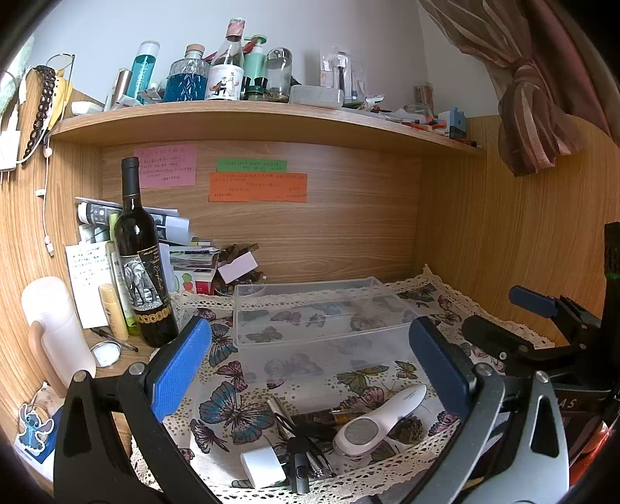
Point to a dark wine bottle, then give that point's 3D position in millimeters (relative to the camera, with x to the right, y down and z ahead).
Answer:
(142,263), at (-227, 17, 263)

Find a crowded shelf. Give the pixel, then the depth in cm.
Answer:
(252, 116), 25.3 cm

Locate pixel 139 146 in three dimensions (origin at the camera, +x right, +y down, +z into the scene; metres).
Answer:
(-0.347, -0.212, 0.357)

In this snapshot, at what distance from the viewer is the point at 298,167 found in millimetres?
478

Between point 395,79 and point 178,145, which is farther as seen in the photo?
point 395,79

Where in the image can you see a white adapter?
[263,467]

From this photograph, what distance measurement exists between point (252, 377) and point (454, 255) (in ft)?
1.555

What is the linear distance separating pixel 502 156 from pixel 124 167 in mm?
573

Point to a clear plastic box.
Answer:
(321, 322)

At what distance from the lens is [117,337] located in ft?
0.940

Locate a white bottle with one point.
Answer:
[54, 333]

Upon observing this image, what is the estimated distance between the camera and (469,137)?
38.6cm

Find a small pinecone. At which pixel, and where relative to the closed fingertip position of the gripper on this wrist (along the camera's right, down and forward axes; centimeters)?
(410, 426), offset (11.3, 16.4, 6.6)

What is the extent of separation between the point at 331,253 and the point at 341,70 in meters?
0.422

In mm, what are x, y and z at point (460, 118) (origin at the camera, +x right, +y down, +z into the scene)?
(325, -287, 380)

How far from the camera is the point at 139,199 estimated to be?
263 millimetres

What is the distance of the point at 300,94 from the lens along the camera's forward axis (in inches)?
9.14

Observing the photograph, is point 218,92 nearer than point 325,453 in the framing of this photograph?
No

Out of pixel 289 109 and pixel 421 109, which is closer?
pixel 289 109

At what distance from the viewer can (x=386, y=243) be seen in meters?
0.595

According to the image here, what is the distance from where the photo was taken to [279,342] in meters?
0.248

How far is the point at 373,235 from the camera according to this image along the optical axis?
1.895ft

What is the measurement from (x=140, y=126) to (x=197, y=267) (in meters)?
0.246
